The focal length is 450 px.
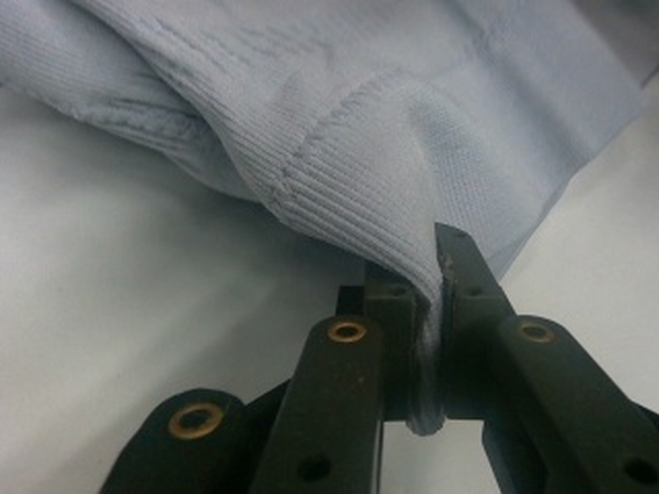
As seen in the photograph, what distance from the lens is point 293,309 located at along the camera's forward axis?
0.133m

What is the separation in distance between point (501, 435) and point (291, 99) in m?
0.078

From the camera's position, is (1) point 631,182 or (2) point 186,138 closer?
(2) point 186,138

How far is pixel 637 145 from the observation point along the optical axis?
18.7cm

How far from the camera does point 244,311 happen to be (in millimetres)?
130

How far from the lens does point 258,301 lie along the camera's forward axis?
13.2 cm

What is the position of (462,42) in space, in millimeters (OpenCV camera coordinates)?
(53, -81, 172)

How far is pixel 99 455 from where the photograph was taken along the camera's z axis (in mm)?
111

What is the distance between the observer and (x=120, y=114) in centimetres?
10.5

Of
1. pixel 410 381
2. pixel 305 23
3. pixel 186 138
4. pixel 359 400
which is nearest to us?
pixel 359 400

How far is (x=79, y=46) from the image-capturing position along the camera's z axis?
101 mm

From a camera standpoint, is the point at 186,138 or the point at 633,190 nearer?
the point at 186,138

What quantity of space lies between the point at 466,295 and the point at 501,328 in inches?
0.42

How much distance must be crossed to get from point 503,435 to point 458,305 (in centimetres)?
2.2

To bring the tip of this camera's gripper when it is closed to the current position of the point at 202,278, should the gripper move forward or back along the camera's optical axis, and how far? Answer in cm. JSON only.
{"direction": "forward", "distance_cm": 2.0}

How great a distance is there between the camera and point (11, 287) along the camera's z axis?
0.124m

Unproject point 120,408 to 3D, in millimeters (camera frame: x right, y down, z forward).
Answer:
(-51, 40, 116)

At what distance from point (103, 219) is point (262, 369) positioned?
0.063 m

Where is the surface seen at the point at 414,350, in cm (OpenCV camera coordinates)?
(1.6, 1.9, 8.2)

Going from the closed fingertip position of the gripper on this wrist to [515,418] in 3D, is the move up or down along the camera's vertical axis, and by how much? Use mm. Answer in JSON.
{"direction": "down", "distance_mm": 17}

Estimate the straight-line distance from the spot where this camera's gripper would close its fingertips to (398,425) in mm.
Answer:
44

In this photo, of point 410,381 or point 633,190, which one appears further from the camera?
point 633,190

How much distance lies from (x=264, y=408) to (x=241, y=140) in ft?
0.177

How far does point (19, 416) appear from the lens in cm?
11.2

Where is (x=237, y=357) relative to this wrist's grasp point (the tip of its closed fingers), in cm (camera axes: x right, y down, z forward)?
(-4.5, 2.3, 1.3)

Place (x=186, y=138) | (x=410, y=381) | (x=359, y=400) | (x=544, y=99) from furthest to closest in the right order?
(x=544, y=99) → (x=186, y=138) → (x=410, y=381) → (x=359, y=400)

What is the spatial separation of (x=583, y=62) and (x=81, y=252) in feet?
0.660
